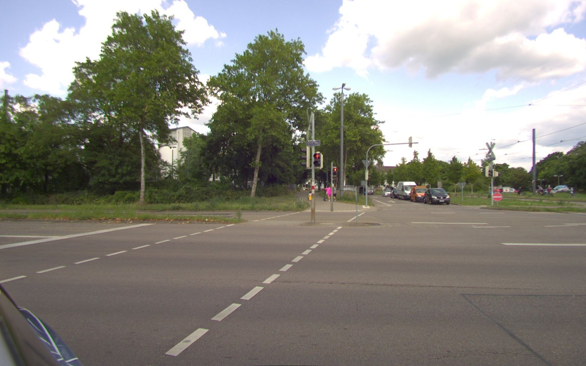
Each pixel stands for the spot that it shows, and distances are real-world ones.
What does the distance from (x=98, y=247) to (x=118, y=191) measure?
23.9 m

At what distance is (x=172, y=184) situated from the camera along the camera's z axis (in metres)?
31.3

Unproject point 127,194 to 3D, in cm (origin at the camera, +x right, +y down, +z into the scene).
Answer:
(-1419, 105, 2682)

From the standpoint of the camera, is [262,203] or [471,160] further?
[471,160]

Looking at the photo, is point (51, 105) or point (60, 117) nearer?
point (60, 117)

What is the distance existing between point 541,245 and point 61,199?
105 feet

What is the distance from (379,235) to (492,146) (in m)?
21.5

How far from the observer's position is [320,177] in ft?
257

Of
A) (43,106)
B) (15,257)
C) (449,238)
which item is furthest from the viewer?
(43,106)

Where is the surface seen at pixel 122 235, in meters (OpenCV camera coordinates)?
(-5.02, 1.59, 9.20)

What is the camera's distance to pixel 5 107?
26322 millimetres

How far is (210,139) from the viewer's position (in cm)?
3200

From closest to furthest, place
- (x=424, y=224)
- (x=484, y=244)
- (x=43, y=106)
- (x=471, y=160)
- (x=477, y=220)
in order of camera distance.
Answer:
(x=484, y=244)
(x=424, y=224)
(x=477, y=220)
(x=43, y=106)
(x=471, y=160)

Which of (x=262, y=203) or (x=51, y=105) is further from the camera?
(x=51, y=105)

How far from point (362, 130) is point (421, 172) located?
1930 cm

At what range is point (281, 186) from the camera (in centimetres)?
3966

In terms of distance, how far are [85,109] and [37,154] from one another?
5458 mm

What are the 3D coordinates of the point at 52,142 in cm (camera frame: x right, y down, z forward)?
(-2044, -334, 2643)

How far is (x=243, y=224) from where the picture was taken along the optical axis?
11.9m

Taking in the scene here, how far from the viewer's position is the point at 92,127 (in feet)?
86.9

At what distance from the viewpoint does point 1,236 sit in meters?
9.40

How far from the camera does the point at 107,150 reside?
2639cm

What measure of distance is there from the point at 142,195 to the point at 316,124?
51.3 feet
